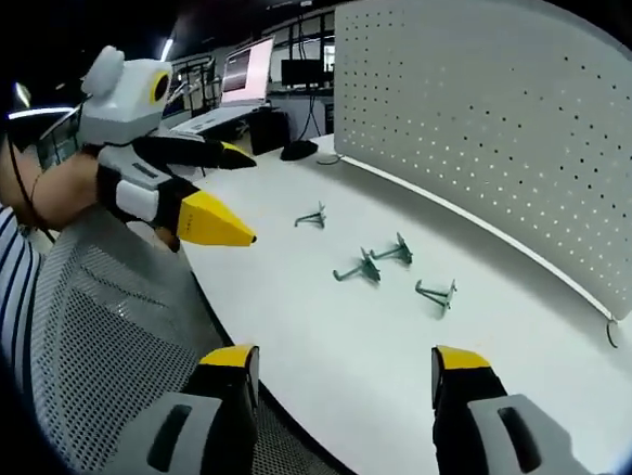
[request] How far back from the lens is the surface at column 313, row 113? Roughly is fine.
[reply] 209 cm.
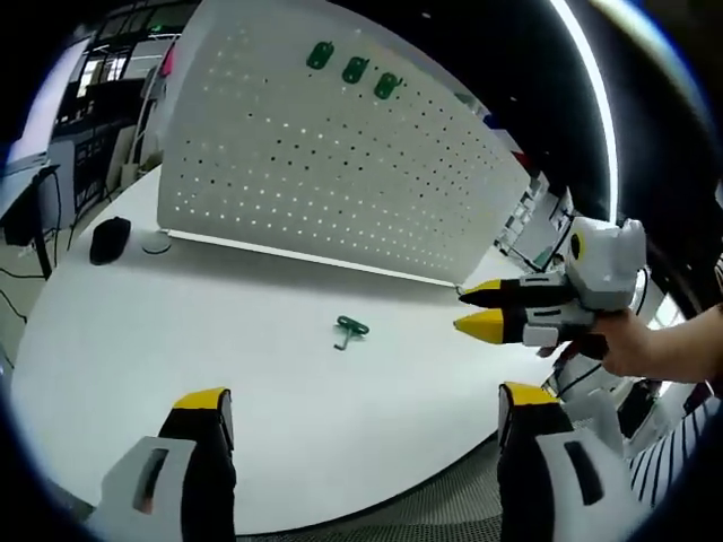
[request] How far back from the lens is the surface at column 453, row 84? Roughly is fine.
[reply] 233 cm.
